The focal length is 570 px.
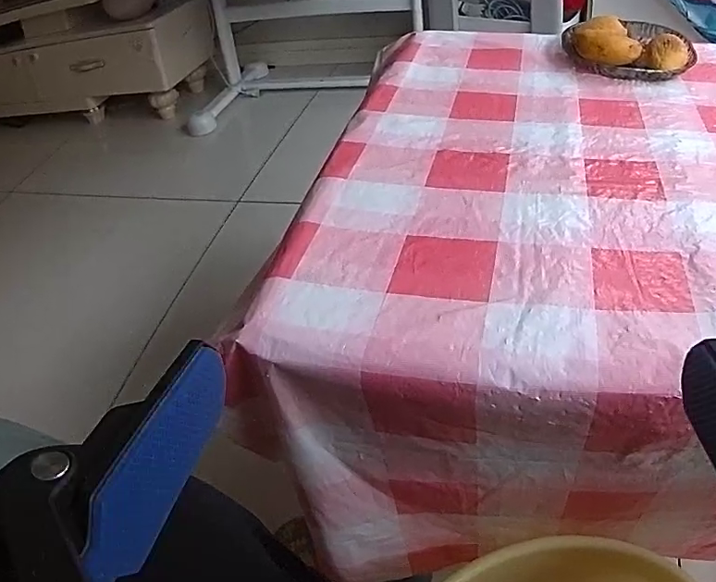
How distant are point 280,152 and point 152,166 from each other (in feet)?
1.155

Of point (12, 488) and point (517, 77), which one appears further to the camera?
point (517, 77)

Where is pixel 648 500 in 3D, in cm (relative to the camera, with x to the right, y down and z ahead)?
(17.3, 13.9, 30.9)

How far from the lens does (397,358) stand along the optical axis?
10.87 inches

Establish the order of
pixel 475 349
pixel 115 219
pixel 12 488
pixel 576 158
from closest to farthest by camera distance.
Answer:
pixel 12 488
pixel 475 349
pixel 576 158
pixel 115 219

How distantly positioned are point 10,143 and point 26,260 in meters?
0.797

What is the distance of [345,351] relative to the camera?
0.283 meters

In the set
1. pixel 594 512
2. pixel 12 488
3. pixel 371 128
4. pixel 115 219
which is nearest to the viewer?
pixel 12 488

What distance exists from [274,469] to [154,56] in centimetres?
120.0

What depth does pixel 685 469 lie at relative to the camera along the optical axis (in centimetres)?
27.4

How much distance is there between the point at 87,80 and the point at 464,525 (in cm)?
166.2

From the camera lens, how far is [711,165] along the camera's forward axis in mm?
359

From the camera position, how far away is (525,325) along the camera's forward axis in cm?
27.8

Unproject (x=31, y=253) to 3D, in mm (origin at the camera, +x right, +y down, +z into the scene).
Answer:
(-765, -52, 1177)

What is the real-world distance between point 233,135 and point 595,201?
125.0 centimetres

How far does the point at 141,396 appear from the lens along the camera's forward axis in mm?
842

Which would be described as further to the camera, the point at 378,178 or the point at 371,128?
the point at 371,128

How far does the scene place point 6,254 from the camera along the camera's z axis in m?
1.188

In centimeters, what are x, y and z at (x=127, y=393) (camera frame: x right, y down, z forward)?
(-36.8, 17.3, 84.9)

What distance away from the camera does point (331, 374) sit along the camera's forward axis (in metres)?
0.285

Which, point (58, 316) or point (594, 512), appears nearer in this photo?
point (594, 512)

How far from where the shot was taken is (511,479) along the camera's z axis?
1.040 ft

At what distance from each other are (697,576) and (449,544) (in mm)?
335
